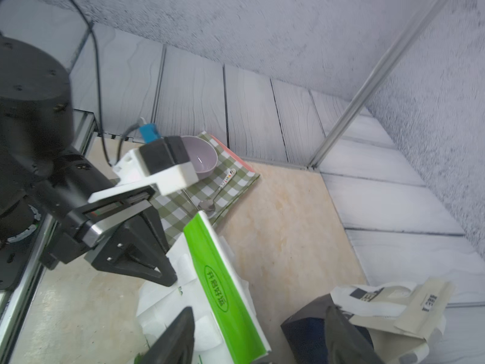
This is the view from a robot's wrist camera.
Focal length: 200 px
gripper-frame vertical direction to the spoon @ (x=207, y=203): down
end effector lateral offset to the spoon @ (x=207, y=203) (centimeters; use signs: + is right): -13.0
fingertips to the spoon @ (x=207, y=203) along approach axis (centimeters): 35.5
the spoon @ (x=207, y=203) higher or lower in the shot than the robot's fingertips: higher
